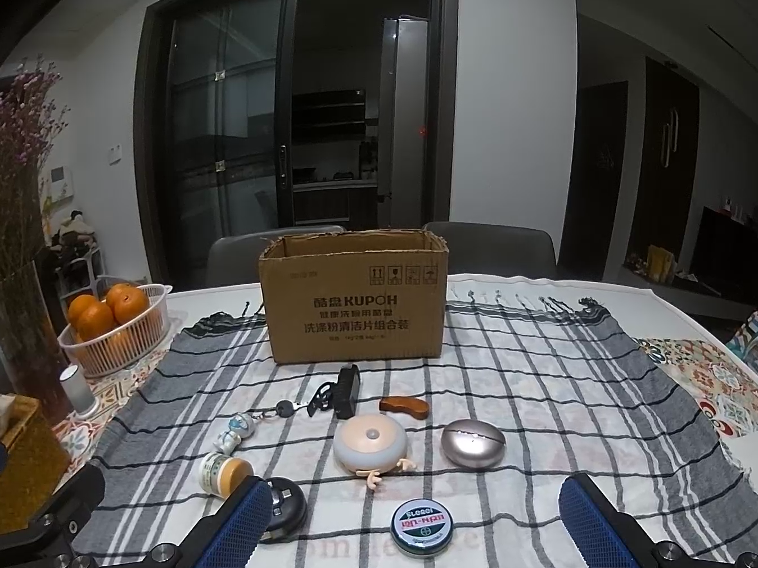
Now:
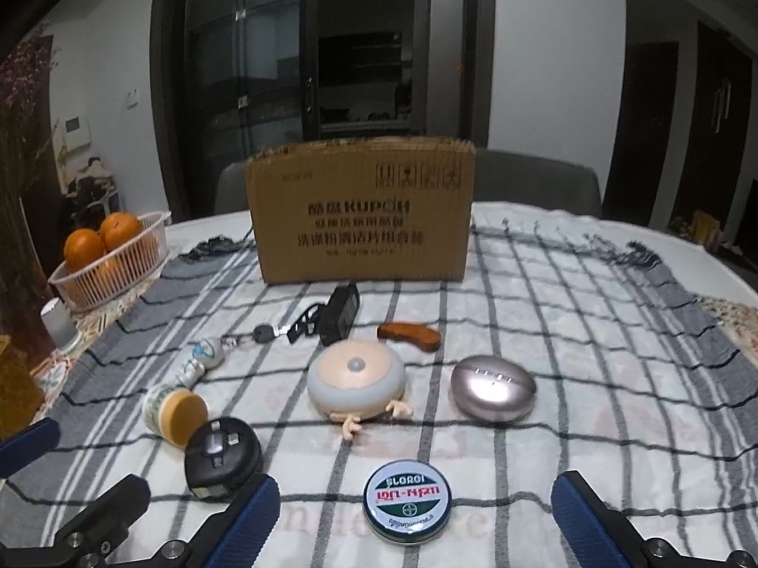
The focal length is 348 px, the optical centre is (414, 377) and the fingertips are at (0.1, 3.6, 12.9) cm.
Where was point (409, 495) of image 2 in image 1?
[423, 522]
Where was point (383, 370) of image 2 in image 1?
[392, 437]
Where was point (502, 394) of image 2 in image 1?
[480, 447]
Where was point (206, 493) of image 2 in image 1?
[267, 536]
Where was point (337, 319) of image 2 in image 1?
[347, 397]
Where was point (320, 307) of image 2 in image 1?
[331, 386]
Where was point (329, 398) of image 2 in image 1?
[354, 460]
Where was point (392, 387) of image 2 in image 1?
[400, 449]
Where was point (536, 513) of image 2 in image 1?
[512, 527]
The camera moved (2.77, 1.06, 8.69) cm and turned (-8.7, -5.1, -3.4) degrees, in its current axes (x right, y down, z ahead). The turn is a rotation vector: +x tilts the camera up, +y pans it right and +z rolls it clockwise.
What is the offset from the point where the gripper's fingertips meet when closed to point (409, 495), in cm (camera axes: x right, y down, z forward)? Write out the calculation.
In image 1: (423, 522)
Lens distortion: small
Without the rotation = (423, 522) rotated by (8.7, 5.1, 3.4) degrees = (446, 465)
Disparity in x = 446 - 409 = 37 px
Pixels from centre = 446 - 414 = 32 px
Depth = (focal length * move right - pixels from centre * move ahead) / disparity = (348 * 2.77 - 32 * 8.69) / 37 = (963.96 - 278.08) / 37 = 685.88 / 37 = 18.5 cm
Right of the camera ≈ -0.3 cm
Down from the camera ≈ 6.5 cm
Offset = (right, down, depth) - fingertips = (-0.3, 6.5, 18.5) - (0.1, 3.6, 12.9) = (-0.4, 2.9, 5.6) cm
Would the fingertips close on that exact spot? no
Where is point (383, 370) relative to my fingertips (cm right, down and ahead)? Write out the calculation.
In image 1: (392, 437)
Lens distortion: small
Without the rotation = (392, 437) rotated by (8.7, 5.1, 3.4) degrees = (421, 383)
Disparity in x = 421 - 383 = 38 px
Pixels from centre = 421 - 414 = 7 px
Depth = (focal length * move right - pixels from centre * move ahead) / disparity = (348 * 2.77 - 7 * 8.69) / 38 = (963.96 - 60.83) / 38 = 903.13 / 38 = 23.8 cm
Right of the camera = (x - centre x) * depth / focal length = (383 - 414) * 23.8 / 348 = -2.1 cm
Down from the camera = (y - centre y) * depth / focal length = (370 - 377) * 23.8 / 348 = -0.5 cm
Offset = (right, down, depth) - fingertips = (-2.1, -0.5, 23.8) - (0.1, 3.6, 12.9) = (-2.2, -4.1, 10.9) cm
Would the fingertips close on that exact spot? no
